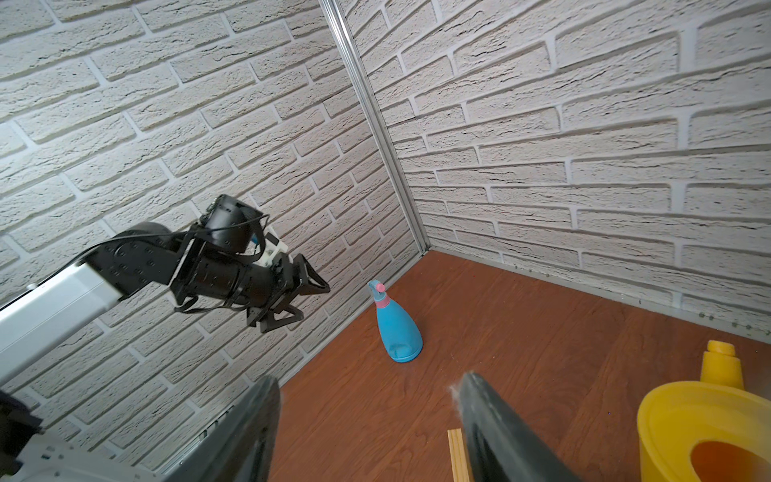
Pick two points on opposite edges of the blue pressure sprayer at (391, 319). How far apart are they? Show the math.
Physical size ~ 6.8 cm
Edges: (378, 325), (408, 313)
Size in the image = sqrt((408 - 378)**2 + (325 - 313)**2) = 32 px
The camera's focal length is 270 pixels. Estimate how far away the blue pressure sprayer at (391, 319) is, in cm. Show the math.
Distance from the camera = focal length * physical size / size in the image = 270 * 6.8 / 32 = 57.4 cm
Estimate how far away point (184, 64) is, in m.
0.567
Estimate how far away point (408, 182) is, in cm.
88.3
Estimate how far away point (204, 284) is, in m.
0.331
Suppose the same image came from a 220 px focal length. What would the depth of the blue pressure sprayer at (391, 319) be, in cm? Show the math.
Distance from the camera = focal length * physical size / size in the image = 220 * 6.8 / 32 = 46.8 cm
